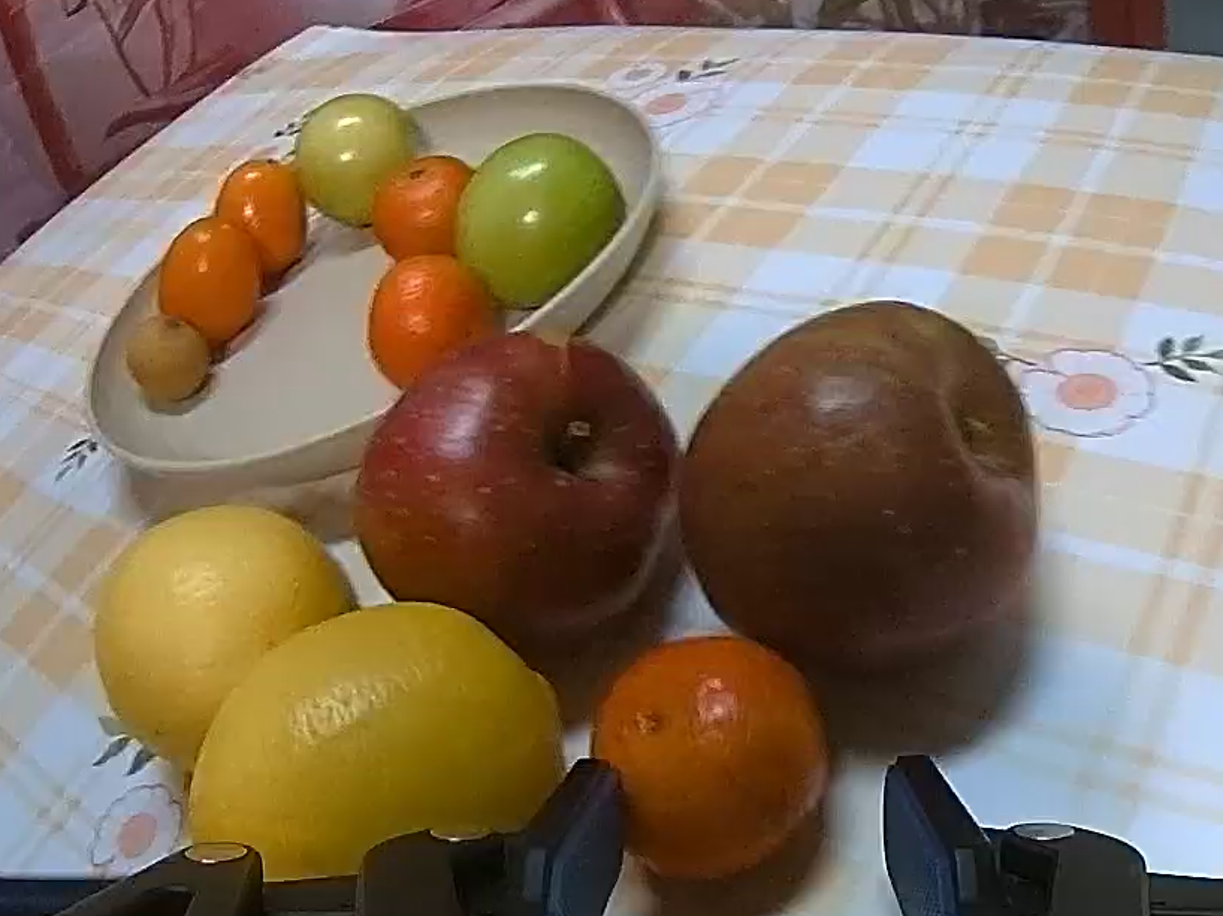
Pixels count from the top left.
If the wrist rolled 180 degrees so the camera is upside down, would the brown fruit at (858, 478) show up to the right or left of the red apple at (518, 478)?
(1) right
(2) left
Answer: 2
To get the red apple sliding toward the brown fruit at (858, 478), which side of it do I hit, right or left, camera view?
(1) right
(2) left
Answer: 2
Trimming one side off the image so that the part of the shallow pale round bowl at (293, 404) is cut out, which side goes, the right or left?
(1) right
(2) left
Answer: 2
